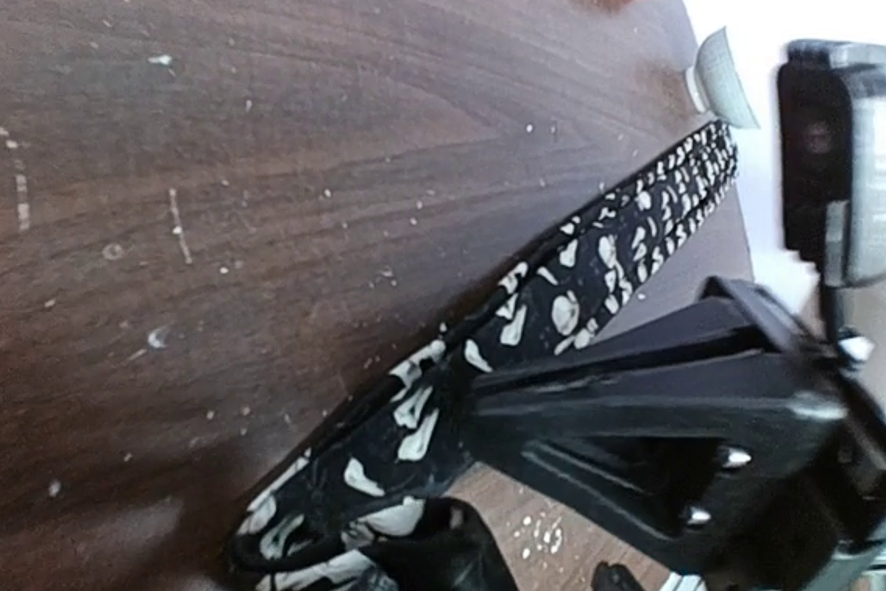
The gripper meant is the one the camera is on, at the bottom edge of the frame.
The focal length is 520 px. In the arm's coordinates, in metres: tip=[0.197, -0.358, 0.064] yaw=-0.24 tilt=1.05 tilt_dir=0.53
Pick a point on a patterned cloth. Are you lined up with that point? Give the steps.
Patterned cloth: pixel (348, 504)
Where the gripper would land if it went straight down: (484, 585)
Error right in the image ≈ -0.002 m
Error up in the image ≈ 0.012 m
Image right, in the arm's axes = (cos(yaw), sin(yaw)) = (cos(-0.24), sin(-0.24)) = (0.971, -0.238)
Image up, in the arm's axes = (-sin(yaw), cos(yaw)) = (0.238, 0.971)
Move = error right × image right + error up × image up = -0.002 × (0.971, -0.238) + 0.012 × (0.238, 0.971) = (0.001, 0.012) m
Target = tip + move = (0.197, -0.358) + (0.001, 0.012) = (0.198, -0.346) m
Distance to move = √(0.001² + 0.012²) = 0.012 m
Lined up (within 0.02 m)? 0.012 < 0.02, so yes
